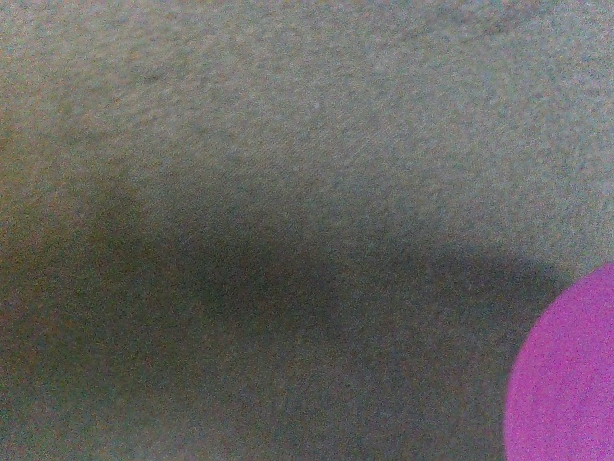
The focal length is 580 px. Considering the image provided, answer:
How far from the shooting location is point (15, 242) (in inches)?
5.52

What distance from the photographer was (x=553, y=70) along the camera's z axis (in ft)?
0.452

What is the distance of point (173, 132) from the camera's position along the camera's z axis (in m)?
0.139

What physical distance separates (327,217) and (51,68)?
2.92 inches

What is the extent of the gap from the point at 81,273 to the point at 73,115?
37 millimetres

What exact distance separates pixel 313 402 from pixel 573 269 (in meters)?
0.069

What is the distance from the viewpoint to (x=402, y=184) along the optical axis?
13.9cm

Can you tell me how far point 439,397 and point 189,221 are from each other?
73 millimetres

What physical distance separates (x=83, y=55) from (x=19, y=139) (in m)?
0.025

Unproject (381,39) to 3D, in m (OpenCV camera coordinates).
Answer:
(0.017, -0.045, 0.138)

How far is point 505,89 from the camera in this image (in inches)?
5.43

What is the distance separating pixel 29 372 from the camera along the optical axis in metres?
0.141

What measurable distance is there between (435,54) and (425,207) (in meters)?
0.036

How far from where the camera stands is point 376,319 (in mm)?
139

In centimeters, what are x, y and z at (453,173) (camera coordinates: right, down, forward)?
(3.4, -1.4, 13.9)

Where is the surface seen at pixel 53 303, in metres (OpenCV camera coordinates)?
(-0.061, 0.017, 0.140)

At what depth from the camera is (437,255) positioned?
0.456 ft

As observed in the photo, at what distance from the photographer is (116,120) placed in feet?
0.457
